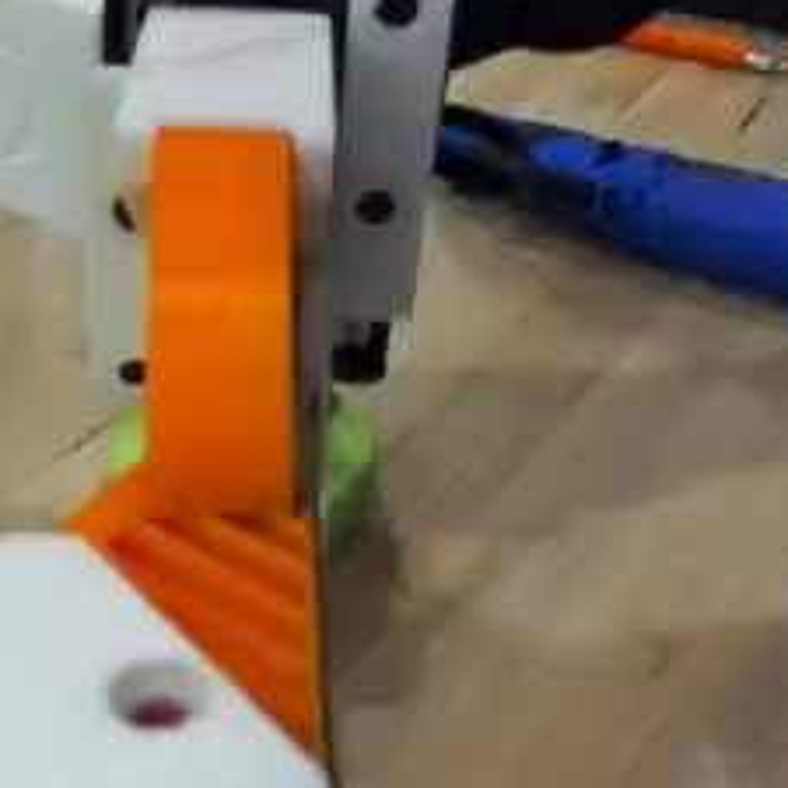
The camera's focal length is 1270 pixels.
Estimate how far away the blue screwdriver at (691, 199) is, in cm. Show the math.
Physical size ≈ 4.5 cm
Endpoints: (675, 267), (701, 162)
Size in pixels = √((701 − 675)² + (267 − 162)²) = 108 px
Depth = focal length × physical size / size in pixels = 1270 × 4.5 / 108 = 52.9 cm
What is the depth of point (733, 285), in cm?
53.3
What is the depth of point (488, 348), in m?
0.503
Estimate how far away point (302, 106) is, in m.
0.189
